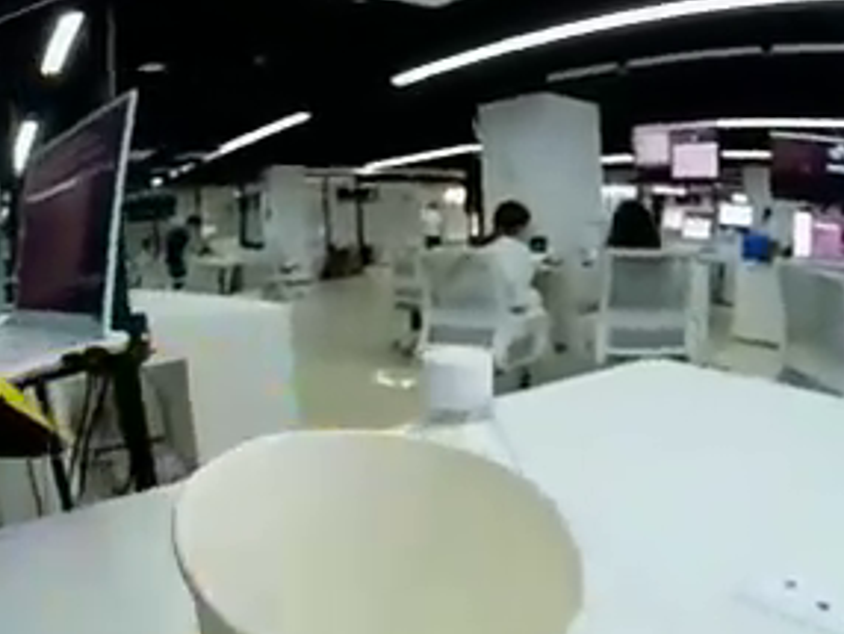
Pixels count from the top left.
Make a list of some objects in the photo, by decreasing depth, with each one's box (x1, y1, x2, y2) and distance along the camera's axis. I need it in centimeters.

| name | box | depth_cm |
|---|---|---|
| computer monitor | [632, 127, 673, 168] | 307.0 |
| gray mesh chair | [422, 248, 543, 372] | 287.7 |
| computer monitor | [670, 130, 720, 180] | 285.2 |
| gray mesh chair | [596, 251, 708, 366] | 261.4 |
| computer monitor | [12, 91, 136, 327] | 61.8 |
| white plastic bottle | [416, 345, 519, 469] | 24.0 |

